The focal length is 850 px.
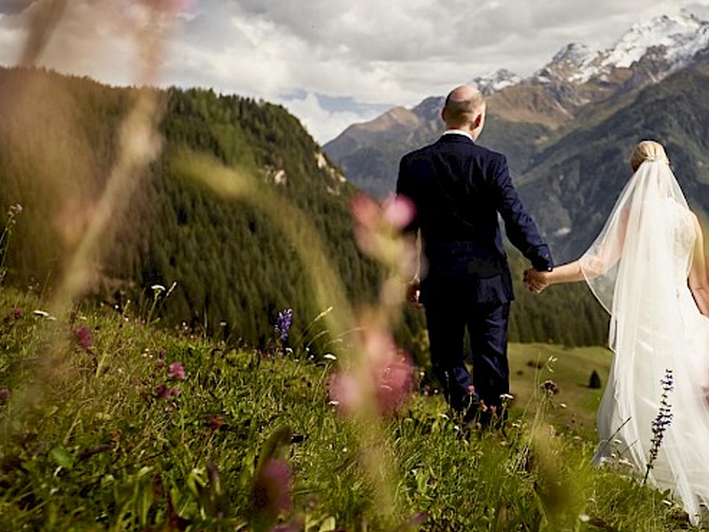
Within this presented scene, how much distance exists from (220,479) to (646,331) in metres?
6.38

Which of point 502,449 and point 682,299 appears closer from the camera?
point 502,449

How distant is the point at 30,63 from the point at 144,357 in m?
5.26

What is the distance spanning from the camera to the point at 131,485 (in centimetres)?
310

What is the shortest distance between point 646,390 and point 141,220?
6873 millimetres

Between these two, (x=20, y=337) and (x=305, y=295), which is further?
(x=20, y=337)

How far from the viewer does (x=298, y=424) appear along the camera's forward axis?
452 cm

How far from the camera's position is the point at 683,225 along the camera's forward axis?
869 centimetres

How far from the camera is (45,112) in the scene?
1.08 meters

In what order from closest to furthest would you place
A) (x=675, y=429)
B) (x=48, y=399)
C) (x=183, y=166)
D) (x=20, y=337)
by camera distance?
(x=183, y=166), (x=48, y=399), (x=20, y=337), (x=675, y=429)

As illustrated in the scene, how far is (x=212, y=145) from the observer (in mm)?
1884

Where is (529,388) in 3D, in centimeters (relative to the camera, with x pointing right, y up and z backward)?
(132, -93, -625)

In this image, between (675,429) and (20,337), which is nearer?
(20,337)

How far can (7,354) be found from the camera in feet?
15.3

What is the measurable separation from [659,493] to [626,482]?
406mm

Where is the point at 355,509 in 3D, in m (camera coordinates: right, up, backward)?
(0.01, -0.96, -3.35)

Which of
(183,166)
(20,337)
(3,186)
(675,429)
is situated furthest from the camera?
(675,429)

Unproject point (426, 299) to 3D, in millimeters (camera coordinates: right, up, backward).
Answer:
(751, -352, -8743)

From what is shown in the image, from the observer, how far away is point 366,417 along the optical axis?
2.50m

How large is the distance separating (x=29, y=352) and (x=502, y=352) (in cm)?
514

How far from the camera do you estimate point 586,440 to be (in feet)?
32.2

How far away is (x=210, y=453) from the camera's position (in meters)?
3.84

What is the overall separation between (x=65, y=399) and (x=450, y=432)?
8.40ft
